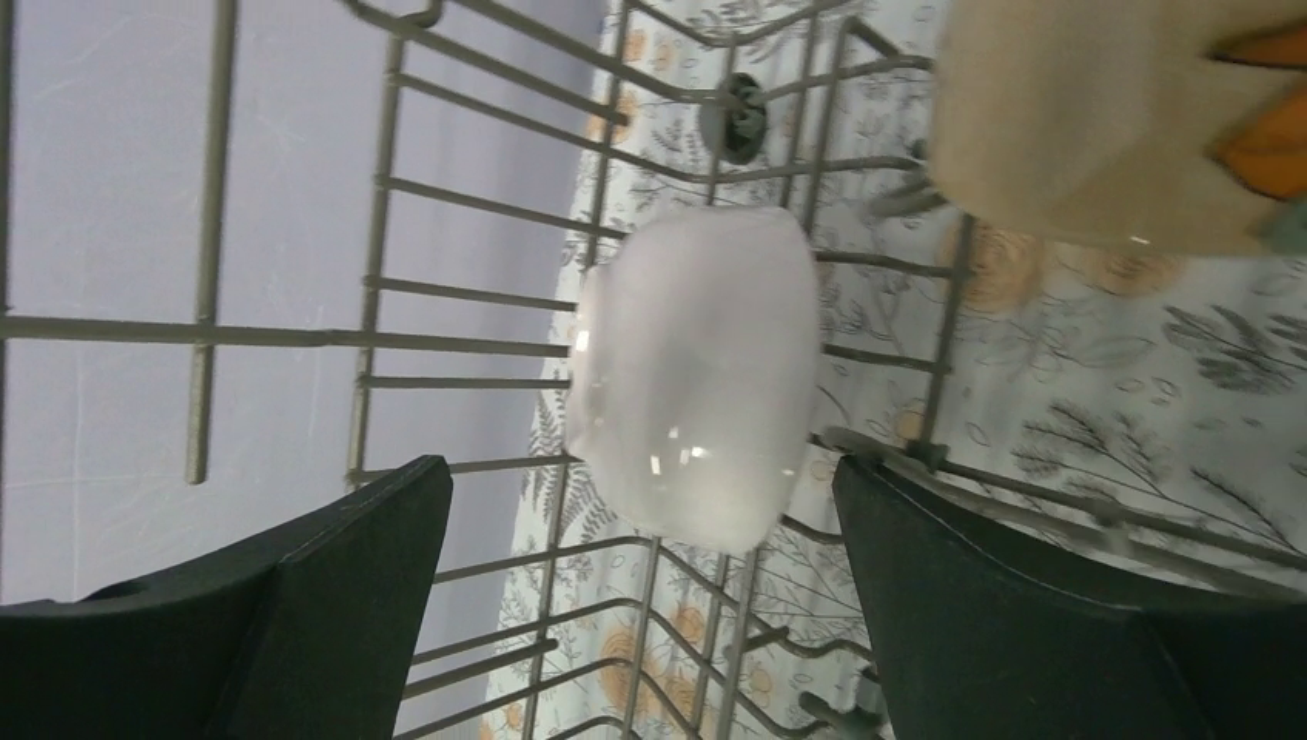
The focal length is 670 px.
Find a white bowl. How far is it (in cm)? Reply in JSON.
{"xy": [695, 347], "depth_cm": 17.1}
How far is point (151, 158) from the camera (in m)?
0.30
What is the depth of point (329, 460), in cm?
38.3
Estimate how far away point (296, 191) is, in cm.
34.1
